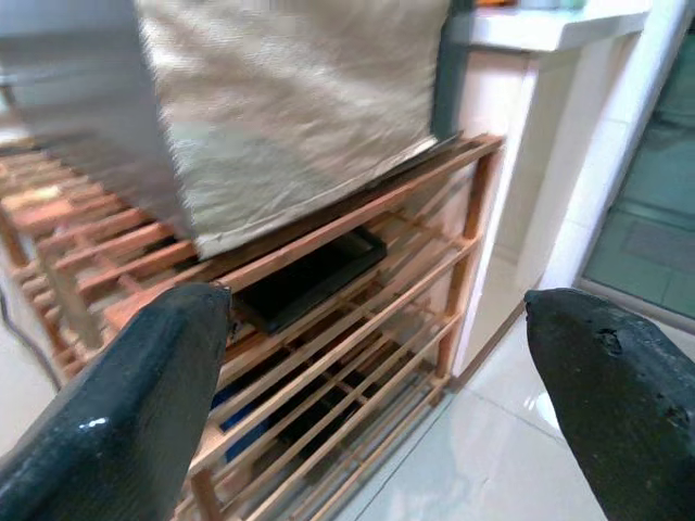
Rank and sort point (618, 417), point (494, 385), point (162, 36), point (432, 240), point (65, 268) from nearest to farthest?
point (618, 417) < point (162, 36) < point (65, 268) < point (432, 240) < point (494, 385)

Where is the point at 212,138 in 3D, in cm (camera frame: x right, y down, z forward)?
(-9.3, -8.3, 31.1)

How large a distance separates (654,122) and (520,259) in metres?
0.544

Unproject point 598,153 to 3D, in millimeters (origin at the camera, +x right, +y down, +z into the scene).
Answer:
(611, -243, 1042)

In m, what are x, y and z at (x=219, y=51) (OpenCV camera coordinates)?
(-0.081, -0.134, 0.289)

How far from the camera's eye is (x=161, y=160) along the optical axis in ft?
1.045

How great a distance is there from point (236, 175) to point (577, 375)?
295 millimetres

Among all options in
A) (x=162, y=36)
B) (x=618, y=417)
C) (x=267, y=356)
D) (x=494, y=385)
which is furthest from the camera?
(x=494, y=385)

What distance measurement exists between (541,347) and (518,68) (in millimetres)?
641

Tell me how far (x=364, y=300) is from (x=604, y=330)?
0.617 metres

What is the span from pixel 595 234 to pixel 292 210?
1080 mm

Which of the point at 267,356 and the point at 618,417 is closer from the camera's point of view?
the point at 618,417

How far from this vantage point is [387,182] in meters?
0.506

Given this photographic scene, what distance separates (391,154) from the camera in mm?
471

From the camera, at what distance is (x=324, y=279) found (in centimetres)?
63.7

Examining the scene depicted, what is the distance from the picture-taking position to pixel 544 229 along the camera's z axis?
1.027 meters

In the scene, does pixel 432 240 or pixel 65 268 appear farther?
pixel 432 240

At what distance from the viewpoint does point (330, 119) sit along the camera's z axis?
0.382 meters

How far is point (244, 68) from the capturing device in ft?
1.002

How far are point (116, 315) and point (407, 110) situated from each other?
0.341 m

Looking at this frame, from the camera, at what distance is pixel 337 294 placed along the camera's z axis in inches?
25.18

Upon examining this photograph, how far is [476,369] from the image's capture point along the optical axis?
106.7cm

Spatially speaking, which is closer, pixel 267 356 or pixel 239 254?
pixel 239 254
